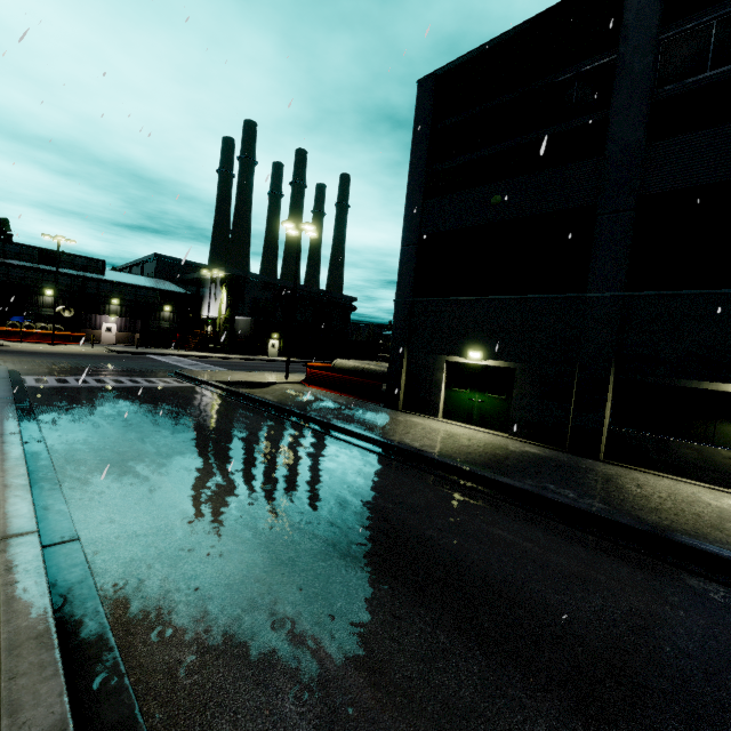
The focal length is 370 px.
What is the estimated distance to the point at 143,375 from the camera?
21.0 meters

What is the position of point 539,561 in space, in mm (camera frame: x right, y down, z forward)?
(2545, 2862, 5340)

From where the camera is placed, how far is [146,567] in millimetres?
4328

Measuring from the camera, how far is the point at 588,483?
31.0ft

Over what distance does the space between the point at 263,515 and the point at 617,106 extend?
14.9 meters

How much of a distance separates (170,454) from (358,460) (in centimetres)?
435

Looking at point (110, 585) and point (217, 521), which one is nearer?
point (110, 585)

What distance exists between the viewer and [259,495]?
261 inches

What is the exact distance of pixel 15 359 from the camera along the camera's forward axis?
73.4 feet

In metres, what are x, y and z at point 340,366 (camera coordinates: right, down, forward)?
(-1.46, 0.03, 21.75)

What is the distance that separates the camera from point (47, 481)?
20.2ft

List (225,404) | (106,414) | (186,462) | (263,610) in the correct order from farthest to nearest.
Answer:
(225,404), (106,414), (186,462), (263,610)

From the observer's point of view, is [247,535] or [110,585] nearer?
[110,585]

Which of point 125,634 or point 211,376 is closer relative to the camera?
point 125,634

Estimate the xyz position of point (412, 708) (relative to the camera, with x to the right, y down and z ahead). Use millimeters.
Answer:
(381, 2757, 2936)

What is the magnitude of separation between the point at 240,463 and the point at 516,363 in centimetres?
998

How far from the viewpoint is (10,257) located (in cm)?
4047

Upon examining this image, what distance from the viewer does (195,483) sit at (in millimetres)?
6836

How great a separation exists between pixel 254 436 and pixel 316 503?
4559mm

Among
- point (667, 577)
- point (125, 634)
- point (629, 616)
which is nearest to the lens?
point (125, 634)

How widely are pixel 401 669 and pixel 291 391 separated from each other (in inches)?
681

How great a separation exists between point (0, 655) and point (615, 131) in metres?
16.3

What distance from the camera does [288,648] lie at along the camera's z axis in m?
3.39
